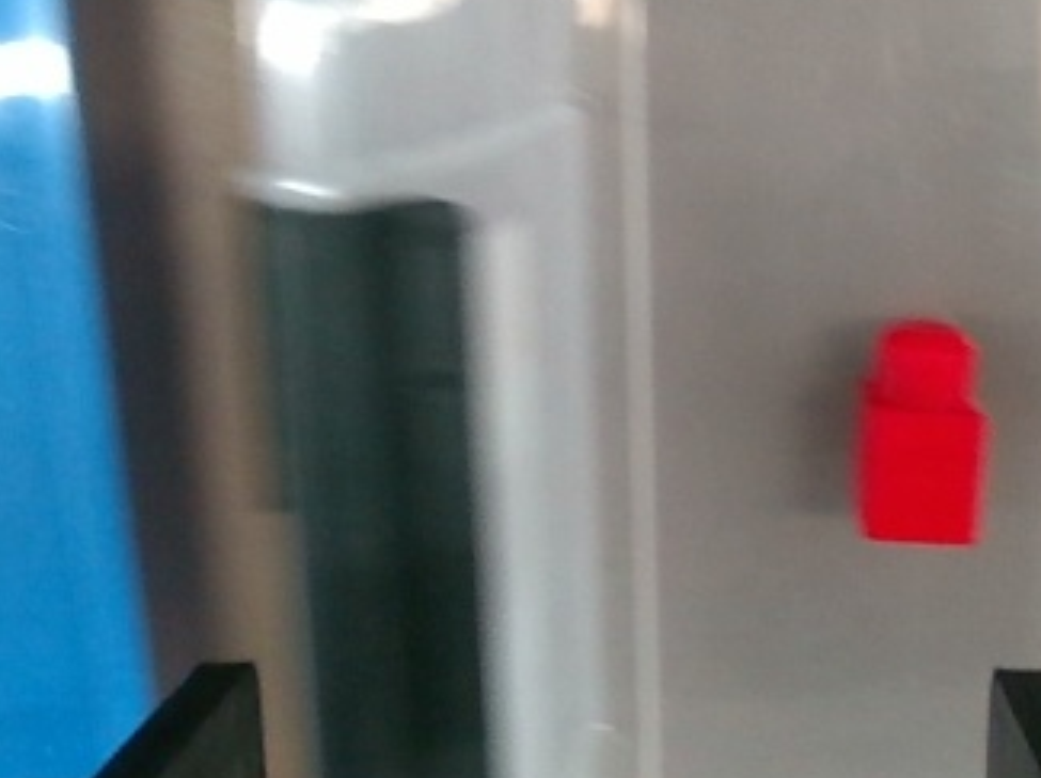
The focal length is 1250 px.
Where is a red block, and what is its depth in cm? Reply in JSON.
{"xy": [924, 421], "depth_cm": 32.8}
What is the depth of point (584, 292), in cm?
36.6
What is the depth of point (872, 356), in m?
0.37
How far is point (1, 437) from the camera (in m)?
0.38
